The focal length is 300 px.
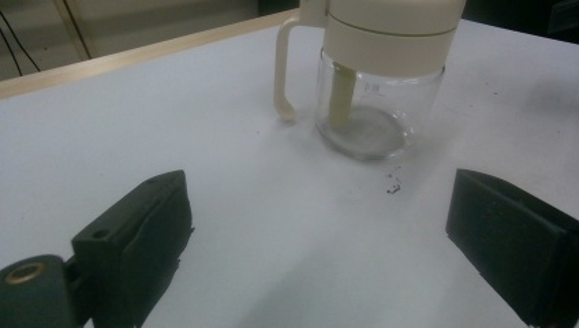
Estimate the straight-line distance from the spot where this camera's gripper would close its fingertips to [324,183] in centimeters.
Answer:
9.7

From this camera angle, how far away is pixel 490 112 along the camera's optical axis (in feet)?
0.925

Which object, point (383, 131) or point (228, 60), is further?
point (228, 60)

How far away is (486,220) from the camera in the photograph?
0.232 ft

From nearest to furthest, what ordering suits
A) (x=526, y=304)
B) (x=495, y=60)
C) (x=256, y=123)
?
(x=526, y=304)
(x=256, y=123)
(x=495, y=60)

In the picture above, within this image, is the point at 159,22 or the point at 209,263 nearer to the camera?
the point at 209,263

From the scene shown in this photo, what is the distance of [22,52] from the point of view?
106.1 centimetres

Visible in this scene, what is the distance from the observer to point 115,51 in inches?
50.83

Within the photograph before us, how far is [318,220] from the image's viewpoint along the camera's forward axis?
18.6 cm

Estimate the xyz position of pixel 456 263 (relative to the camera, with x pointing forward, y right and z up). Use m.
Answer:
(0.167, 0.095, -0.056)

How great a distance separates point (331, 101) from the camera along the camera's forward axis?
8.09 inches

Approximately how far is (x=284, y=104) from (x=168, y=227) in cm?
18.3

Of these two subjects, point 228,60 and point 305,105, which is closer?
point 305,105

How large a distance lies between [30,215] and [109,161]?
0.184ft

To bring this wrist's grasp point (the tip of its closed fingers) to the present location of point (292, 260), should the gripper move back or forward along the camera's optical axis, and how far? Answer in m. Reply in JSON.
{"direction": "forward", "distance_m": 0.052}

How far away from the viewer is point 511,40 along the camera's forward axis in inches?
16.65

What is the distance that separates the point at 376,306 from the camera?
0.488 ft

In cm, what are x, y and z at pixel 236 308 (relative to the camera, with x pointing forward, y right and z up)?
(14.6, -2.6, -7.1)

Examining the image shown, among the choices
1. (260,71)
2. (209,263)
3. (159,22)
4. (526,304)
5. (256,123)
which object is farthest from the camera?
(159,22)

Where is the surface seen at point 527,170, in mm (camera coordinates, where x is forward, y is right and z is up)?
(225, 183, -5)

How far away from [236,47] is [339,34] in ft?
0.765

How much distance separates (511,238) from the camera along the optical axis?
0.064 metres

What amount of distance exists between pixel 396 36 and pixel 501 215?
124 mm

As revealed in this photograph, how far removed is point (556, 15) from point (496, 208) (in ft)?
0.987

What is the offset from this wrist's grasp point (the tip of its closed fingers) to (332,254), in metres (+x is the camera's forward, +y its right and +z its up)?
(0.055, 0.015, -0.044)

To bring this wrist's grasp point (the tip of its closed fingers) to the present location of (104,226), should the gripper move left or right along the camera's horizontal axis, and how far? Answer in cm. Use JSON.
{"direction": "left", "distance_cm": 4.9}

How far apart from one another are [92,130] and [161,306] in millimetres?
172
